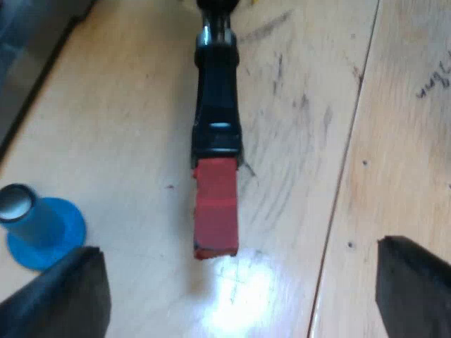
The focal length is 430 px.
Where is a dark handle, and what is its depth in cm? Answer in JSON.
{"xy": [215, 98], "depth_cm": 21.9}
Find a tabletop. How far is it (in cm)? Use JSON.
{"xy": [394, 176], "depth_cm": 33.6}
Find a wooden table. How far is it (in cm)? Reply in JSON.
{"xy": [120, 105], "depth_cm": 34.6}
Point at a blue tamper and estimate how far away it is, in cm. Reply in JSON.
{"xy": [42, 225], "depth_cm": 25.4}
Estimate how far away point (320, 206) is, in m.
0.322
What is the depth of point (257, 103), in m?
0.355
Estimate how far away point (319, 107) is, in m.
0.357
